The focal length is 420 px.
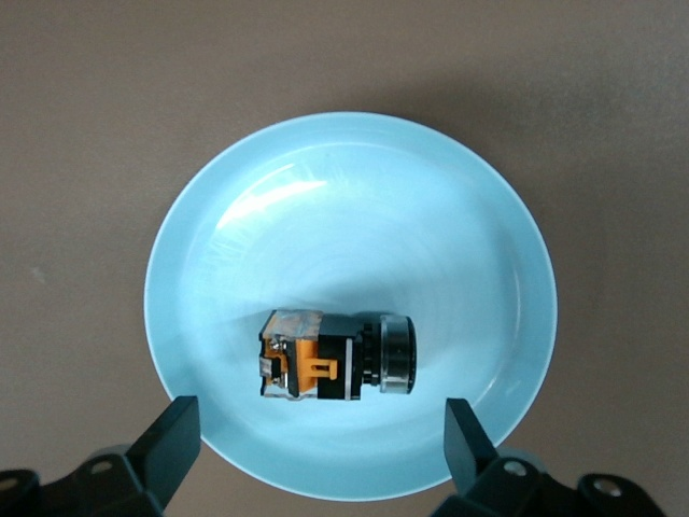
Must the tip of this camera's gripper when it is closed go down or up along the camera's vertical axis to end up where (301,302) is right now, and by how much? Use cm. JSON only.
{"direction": "up", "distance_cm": 4.3}

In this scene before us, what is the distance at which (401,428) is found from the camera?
21.6cm

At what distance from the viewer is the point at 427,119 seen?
0.601 feet

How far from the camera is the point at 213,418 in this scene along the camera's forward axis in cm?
20.8

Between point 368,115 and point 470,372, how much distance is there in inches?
5.11

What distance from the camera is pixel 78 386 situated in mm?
223

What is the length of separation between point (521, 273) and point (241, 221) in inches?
5.06

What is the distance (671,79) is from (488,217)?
0.094m

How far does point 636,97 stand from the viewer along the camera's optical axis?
0.177 metres

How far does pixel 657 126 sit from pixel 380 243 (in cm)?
13.0

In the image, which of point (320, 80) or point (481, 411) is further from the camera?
point (481, 411)

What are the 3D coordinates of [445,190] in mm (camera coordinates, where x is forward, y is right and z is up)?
(182, 42, 32)

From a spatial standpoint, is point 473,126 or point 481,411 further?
point 481,411

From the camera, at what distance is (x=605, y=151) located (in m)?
0.183

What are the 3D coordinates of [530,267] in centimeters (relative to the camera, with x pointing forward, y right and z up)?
(18.3, 8.0, -0.2)

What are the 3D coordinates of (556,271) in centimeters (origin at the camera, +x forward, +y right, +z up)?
(19.7, 9.9, -0.4)

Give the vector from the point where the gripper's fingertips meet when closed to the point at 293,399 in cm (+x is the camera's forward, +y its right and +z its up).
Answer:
(1.6, -1.3, 0.4)

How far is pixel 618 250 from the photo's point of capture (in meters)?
0.193

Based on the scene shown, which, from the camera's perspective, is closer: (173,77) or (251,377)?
(173,77)

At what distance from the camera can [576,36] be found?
0.565 feet

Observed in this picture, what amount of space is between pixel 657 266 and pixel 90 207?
0.887ft

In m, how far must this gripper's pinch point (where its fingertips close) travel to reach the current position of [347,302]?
0.058

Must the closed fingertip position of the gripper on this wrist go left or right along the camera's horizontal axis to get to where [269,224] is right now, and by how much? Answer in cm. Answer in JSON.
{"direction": "left", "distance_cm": 2.6}

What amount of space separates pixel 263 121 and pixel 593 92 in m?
0.144

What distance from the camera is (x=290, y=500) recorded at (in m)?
0.235
